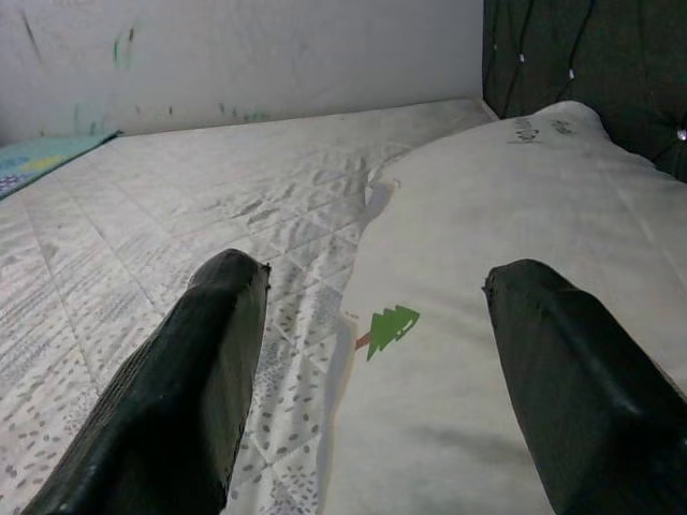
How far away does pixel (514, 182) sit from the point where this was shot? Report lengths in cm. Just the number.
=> 38.6
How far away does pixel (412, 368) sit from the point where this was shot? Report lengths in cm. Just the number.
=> 23.7
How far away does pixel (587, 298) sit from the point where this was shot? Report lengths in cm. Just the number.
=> 7.7
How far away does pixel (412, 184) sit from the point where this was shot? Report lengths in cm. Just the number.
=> 39.5
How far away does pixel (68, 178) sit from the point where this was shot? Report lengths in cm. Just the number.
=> 115.3
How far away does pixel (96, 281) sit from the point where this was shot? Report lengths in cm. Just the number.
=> 65.2
